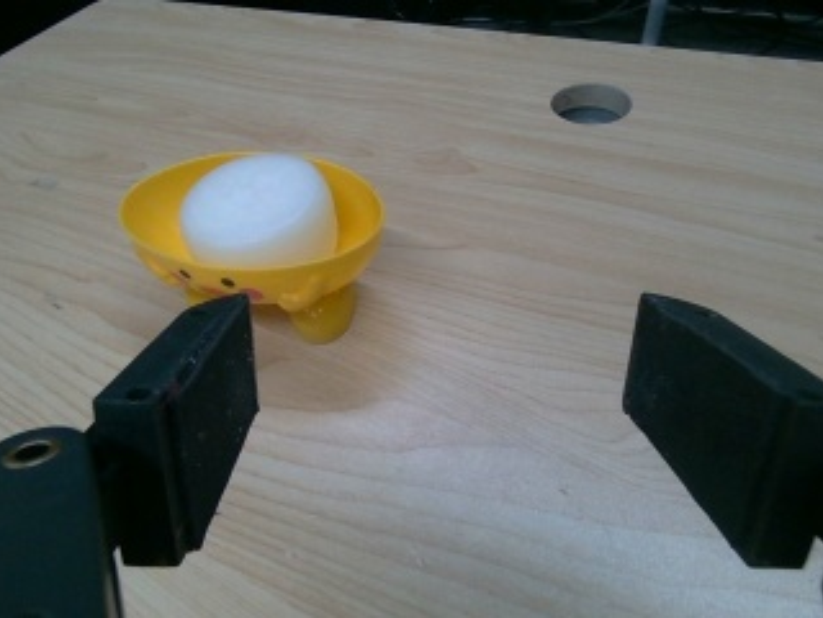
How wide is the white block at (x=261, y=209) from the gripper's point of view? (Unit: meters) That'd be about 0.063 meters.
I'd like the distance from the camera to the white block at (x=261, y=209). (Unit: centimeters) It's roughly 22.6 centimeters from the lens.
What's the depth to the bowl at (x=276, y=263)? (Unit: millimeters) 223 millimeters.
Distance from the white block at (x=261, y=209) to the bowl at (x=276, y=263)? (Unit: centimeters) roughly 2.3 centimeters
